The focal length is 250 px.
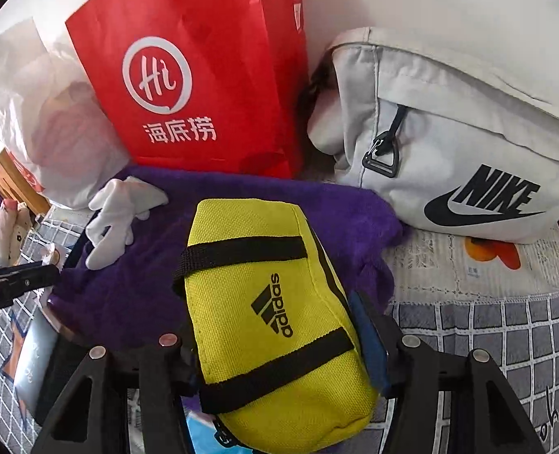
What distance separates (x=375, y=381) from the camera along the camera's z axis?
0.220 ft

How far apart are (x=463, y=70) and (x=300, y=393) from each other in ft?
0.725

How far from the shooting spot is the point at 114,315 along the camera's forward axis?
205 mm

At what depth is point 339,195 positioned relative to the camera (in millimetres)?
223

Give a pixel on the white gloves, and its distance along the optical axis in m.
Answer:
(121, 215), 0.227 m

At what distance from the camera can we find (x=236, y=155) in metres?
0.242

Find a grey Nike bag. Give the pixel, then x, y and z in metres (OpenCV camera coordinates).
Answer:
(468, 145), at (0.147, -0.064, 0.148)

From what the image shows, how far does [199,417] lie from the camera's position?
0.365ft

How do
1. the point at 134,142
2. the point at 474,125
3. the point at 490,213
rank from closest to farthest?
1. the point at 474,125
2. the point at 490,213
3. the point at 134,142

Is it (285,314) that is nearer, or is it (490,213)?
(285,314)

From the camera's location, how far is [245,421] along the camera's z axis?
6.4 cm

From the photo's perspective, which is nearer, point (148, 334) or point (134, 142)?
point (148, 334)

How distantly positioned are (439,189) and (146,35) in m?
0.286

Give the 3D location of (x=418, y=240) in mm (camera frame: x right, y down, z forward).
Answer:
(139, 14, 225)

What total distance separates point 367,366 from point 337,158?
0.686 ft

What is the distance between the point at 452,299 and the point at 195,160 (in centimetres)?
29.6

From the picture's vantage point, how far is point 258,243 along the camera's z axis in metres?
0.100

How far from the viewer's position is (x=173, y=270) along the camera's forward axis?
0.235m

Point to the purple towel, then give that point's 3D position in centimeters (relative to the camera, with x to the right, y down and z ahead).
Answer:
(141, 288), at (-14.1, 6.3, 22.4)

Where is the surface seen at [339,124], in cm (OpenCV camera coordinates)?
(5.4, -9.4, 21.2)
